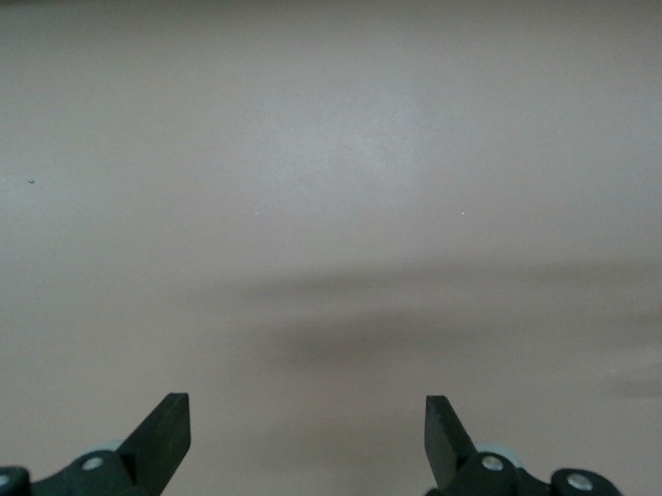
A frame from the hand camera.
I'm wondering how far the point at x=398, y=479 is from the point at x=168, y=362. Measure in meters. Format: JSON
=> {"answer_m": 0.379}
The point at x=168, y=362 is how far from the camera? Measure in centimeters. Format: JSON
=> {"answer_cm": 57.7}
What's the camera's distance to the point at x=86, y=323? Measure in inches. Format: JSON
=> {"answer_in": 22.6}
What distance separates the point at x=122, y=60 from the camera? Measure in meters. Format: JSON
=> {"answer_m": 0.521}
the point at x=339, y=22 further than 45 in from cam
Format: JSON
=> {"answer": false}
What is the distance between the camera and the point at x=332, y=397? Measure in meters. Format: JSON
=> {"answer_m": 0.575}
